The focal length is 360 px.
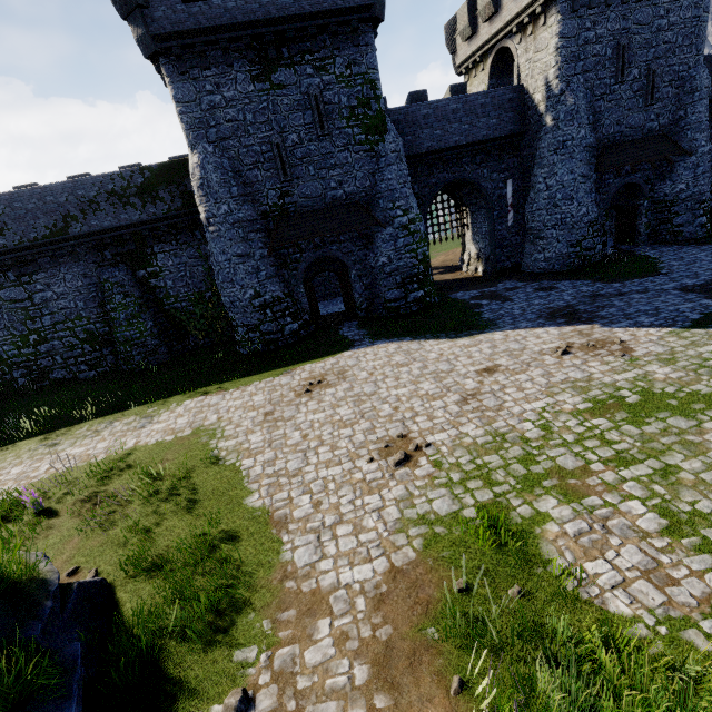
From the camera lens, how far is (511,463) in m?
7.61

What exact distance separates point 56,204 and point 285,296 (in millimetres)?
12521

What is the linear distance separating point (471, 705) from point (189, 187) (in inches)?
896

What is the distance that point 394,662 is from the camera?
464cm

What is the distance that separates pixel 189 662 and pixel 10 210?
2308cm

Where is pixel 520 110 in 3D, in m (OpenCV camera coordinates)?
(10.24, -15.31, 22.22)

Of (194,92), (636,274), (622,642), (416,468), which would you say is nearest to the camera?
(622,642)

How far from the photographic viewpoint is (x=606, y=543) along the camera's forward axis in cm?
558

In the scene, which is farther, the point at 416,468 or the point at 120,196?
the point at 120,196

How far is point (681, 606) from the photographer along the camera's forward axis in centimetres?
461

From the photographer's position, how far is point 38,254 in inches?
760

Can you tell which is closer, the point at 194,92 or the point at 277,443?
the point at 277,443

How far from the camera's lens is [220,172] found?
1702 cm

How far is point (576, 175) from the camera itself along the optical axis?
20562mm

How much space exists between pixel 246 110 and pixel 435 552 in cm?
1945

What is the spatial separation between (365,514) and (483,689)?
10.9ft

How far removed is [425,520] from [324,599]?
223 cm

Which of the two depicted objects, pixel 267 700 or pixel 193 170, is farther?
pixel 193 170

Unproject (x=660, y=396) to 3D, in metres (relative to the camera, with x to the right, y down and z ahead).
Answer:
(7.36, 0.98, 8.61)

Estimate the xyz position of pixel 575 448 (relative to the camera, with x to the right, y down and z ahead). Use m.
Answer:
(4.70, 1.99, 7.61)

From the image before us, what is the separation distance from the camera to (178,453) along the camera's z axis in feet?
35.3

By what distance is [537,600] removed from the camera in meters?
5.12

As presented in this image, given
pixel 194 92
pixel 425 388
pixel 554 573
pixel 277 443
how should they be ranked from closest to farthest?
pixel 554 573
pixel 277 443
pixel 425 388
pixel 194 92
